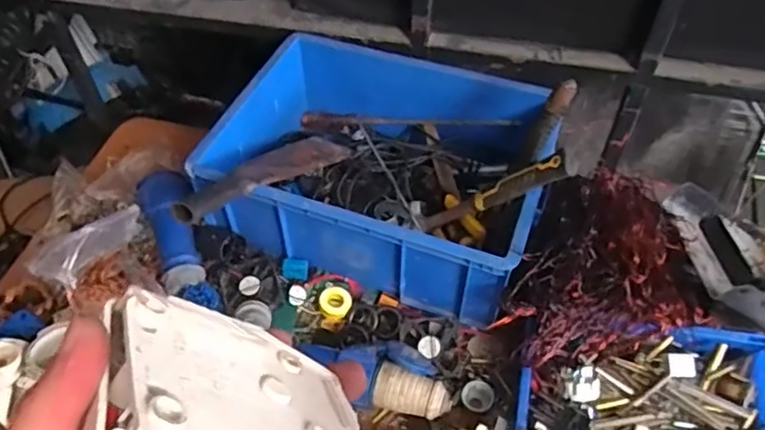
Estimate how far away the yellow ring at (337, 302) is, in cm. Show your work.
Edges: (318, 302), (352, 302)
Actual size ≈ 5.1 cm
Size in pixels = 352 - 318 = 34 px
Focal length ≈ 620 px
Distance from the camera = focal length · actual size / size in pixels = 620 · 5.1 / 34 = 93.0 cm
